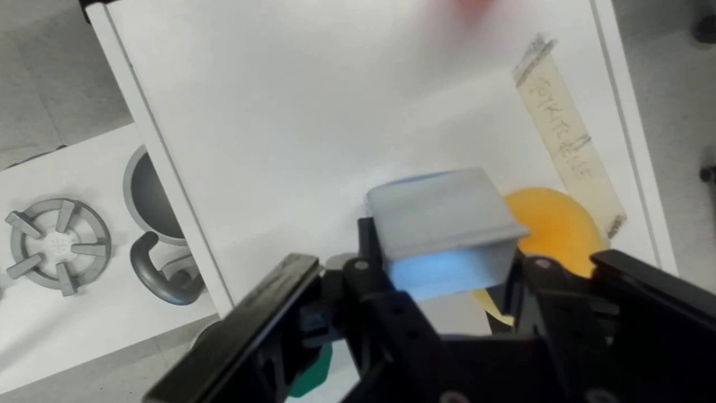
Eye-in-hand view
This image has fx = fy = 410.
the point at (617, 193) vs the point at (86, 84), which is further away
the point at (86, 84)

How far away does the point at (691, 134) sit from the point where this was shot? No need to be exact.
109 centimetres

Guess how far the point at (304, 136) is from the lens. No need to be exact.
22 centimetres

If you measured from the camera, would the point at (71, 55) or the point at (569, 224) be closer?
the point at (569, 224)

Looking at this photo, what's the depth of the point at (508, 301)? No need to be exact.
14 centimetres

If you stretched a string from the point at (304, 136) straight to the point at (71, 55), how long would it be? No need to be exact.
102 centimetres

